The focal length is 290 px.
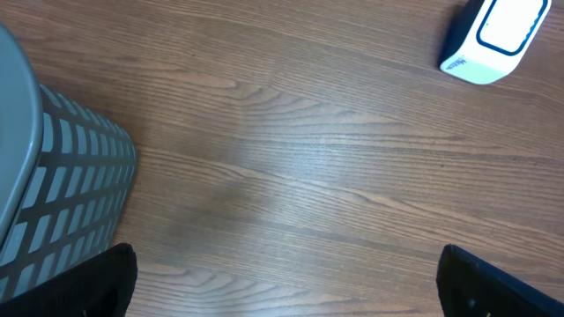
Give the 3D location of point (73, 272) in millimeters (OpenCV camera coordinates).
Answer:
(-54, 29, 72)

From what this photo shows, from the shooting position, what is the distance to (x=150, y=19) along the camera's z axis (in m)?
0.414

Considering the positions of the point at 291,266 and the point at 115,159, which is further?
the point at 291,266

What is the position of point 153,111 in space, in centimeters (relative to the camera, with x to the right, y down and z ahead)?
(-18.8, -7.0, 41.2)

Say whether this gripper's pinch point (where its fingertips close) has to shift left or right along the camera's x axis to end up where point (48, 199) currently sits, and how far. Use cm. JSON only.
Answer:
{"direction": "left", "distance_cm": 16.7}

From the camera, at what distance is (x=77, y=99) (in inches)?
15.82

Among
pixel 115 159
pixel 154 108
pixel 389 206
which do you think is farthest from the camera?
pixel 389 206

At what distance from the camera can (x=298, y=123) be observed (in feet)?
1.424

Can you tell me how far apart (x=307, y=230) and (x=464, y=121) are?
0.311 meters

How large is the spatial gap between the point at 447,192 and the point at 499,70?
0.195 m

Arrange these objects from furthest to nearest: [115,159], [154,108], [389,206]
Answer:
1. [389,206]
2. [154,108]
3. [115,159]

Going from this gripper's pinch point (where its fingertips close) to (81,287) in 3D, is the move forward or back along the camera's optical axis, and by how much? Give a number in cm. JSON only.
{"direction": "back", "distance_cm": 2.4}

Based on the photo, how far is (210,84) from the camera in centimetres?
42.1

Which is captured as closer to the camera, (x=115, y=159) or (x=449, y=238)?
(x=115, y=159)

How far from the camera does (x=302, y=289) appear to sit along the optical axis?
43.0 cm

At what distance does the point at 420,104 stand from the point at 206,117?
0.335m

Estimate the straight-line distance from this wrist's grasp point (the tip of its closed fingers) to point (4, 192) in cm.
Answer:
15.1

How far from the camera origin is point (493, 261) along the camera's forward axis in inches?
18.25

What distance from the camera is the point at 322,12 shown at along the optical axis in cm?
44.1

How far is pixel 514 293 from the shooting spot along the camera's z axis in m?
0.064

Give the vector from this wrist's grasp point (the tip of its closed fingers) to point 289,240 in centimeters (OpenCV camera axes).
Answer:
(1.0, 8.8, 33.4)

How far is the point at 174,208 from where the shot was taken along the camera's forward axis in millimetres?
413

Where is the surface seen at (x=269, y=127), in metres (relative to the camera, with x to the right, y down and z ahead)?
(-0.022, -0.048, 0.429)

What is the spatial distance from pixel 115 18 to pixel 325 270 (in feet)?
1.589

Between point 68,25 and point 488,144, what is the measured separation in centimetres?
66.8

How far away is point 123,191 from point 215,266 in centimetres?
16.5

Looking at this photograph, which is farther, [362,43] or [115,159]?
[362,43]
